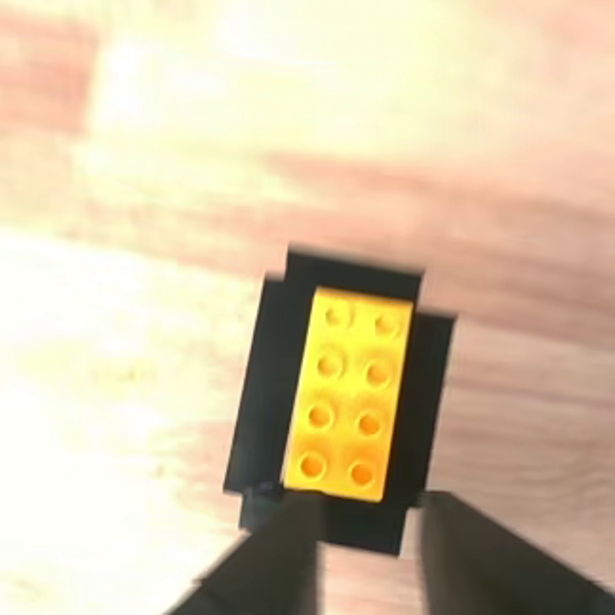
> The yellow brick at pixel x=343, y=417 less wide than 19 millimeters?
No
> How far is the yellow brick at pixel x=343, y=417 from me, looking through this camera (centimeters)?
Approximately 25 centimeters
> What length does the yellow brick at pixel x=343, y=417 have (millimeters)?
Approximately 66 millimeters
